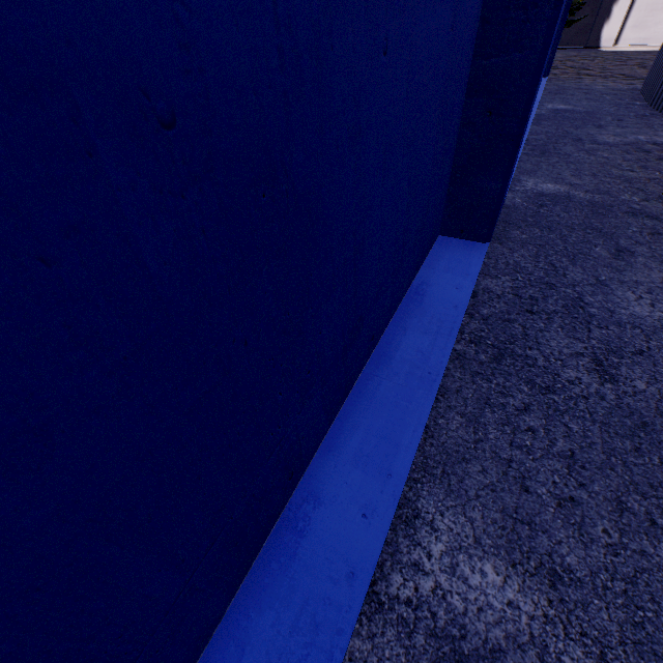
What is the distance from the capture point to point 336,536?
5.18ft

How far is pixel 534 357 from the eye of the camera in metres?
2.33

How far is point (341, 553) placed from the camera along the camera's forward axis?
1.53 meters

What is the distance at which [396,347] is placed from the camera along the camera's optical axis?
2.42 metres

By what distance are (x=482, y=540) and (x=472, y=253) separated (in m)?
2.51

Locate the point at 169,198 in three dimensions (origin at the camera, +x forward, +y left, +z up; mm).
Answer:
(619, 303, 248)

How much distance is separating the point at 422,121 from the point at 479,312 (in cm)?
149

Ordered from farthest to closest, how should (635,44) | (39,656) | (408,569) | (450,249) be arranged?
(635,44), (450,249), (408,569), (39,656)

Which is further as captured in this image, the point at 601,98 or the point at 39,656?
the point at 601,98

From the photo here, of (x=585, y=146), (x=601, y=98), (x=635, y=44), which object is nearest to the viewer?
(x=585, y=146)

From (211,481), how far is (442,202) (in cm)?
308

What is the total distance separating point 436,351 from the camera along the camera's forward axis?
93.2 inches

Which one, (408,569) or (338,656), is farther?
(408,569)

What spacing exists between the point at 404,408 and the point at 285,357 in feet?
3.64

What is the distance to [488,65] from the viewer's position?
8.18 ft

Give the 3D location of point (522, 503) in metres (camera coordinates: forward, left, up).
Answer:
(1.67, -0.96, -0.87)

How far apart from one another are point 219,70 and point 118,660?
4.67ft

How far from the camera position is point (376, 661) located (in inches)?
51.3

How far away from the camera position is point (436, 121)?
2129mm

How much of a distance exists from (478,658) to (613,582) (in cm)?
69

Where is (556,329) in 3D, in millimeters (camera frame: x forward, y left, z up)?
(2512, -1707, 12)

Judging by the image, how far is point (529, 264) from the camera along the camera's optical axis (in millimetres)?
3131

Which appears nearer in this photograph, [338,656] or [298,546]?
[338,656]
